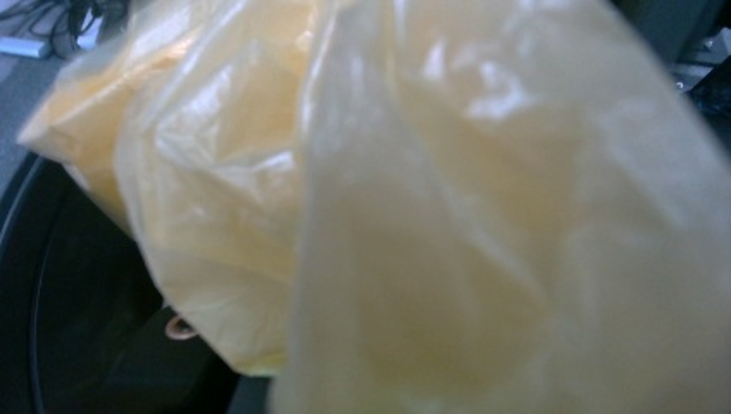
I want to know how far point (28, 40) is from the camera.
(a) 1.4 m
(b) 0.8 m
a
distance camera point (57, 42)
(a) 2.7 m
(b) 1.4 m
(c) 4.9 m
b
Point (42, 50) from point (28, 40), distance? (Unit: m) No need to be exact.
0.1 m.
Looking at this photo, what's the depth of point (62, 19)?
(a) 2.8 m
(b) 1.5 m
(c) 0.8 m
b
